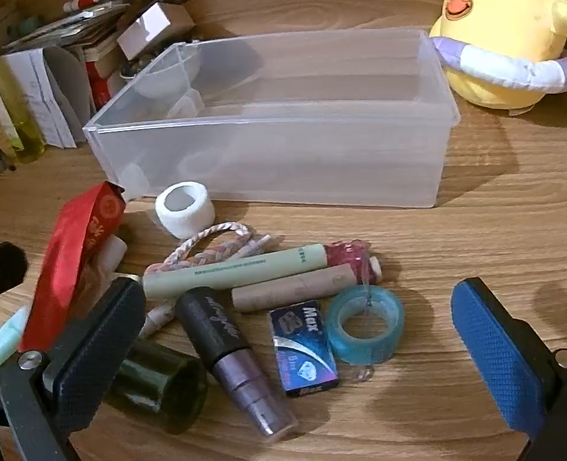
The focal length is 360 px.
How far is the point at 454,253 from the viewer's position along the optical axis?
0.208 meters

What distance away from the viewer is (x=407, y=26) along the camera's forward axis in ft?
1.198

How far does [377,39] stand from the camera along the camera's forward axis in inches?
11.43

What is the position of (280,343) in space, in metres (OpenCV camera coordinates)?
(-0.002, 0.059, 0.183)

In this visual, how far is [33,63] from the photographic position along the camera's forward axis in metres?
0.299

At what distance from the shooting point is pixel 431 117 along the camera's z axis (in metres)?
0.179

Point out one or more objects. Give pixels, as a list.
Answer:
- clear plastic box (280, 125)
- blue tape roll (364, 330)

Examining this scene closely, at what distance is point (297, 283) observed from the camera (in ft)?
0.652

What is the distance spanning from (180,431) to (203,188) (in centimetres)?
16.2

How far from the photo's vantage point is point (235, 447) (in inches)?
6.09

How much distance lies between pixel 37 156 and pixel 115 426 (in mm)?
375

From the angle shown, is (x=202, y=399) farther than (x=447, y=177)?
No

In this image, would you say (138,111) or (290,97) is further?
(290,97)

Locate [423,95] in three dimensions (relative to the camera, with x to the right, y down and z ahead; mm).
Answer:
(129, -121, 298)

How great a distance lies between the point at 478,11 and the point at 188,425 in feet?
1.146

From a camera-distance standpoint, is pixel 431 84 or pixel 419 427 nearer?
pixel 419 427

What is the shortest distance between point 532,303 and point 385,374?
0.316 feet

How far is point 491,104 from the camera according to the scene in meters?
0.273
